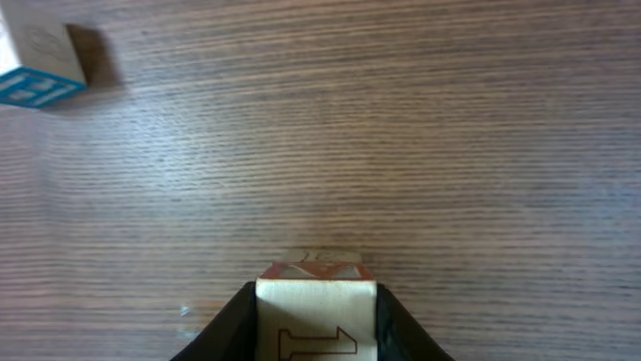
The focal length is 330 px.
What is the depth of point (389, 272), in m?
0.136
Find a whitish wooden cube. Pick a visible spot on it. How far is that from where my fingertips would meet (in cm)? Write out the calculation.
Where the fingertips would meet: pixel (316, 299), depth ≈ 9.5 cm
Whitish wooden cube: pixel (314, 294), depth ≈ 8.1 cm
Forward = object depth - fingertip depth = 8.1 - 9.5 = -1.4 cm
Right of the fingertips ≈ 0.0 cm
Down from the fingertips ≈ -0.6 cm
Distance = √(forward² + right² + down²) = √((-1.4)² + 0.0² + (-0.6)²) = 1.5 cm
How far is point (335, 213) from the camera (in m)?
0.137
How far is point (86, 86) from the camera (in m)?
0.146
